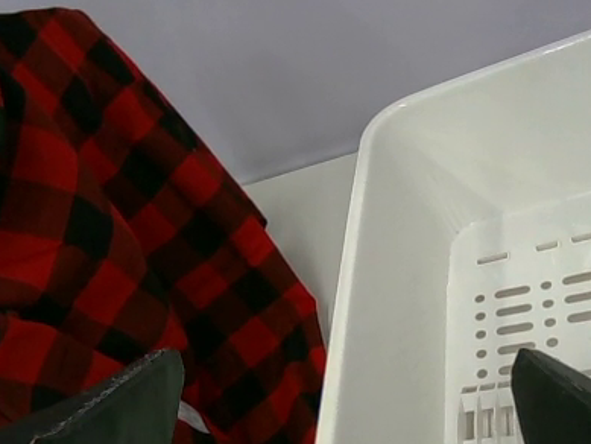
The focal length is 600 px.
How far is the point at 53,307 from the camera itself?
0.384 metres

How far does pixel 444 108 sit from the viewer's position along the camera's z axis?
49.4 cm

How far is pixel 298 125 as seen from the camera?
82.3 centimetres

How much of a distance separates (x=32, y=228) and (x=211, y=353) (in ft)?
0.740

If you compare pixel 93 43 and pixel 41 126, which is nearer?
pixel 41 126

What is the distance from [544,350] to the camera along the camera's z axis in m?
0.442

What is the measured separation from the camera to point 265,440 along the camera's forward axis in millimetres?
532

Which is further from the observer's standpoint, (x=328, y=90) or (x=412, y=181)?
(x=328, y=90)

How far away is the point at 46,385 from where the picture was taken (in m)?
0.351

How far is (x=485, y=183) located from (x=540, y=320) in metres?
0.139

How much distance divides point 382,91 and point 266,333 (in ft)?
1.144

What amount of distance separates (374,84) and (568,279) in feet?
1.218

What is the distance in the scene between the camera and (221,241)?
22.62 inches

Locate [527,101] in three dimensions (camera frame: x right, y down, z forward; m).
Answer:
(0.187, -0.097, 0.473)

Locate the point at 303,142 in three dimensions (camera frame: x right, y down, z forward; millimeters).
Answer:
(12, -109, 843)

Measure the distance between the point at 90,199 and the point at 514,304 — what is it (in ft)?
1.113

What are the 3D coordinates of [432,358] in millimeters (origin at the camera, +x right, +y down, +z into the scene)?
(110, 110, 466)

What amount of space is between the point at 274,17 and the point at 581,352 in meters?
0.493

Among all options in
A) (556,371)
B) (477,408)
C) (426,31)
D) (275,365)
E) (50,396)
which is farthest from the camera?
(426,31)

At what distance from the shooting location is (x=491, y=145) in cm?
50.9

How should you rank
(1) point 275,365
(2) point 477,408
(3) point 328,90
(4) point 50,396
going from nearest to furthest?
(4) point 50,396
(2) point 477,408
(1) point 275,365
(3) point 328,90

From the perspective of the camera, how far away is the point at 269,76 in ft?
2.528
